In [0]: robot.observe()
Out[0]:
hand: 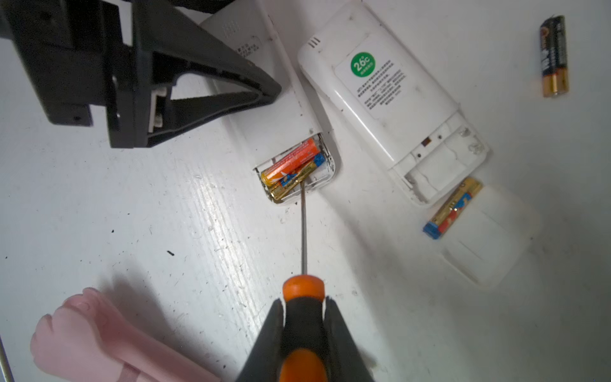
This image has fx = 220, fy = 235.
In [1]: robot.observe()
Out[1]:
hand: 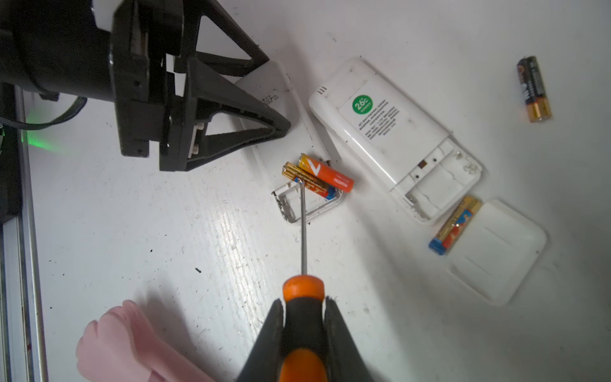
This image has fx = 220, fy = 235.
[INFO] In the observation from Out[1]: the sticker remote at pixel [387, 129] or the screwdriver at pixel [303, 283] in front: the screwdriver
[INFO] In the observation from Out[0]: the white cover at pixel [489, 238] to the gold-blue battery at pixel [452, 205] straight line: 0.031 metres
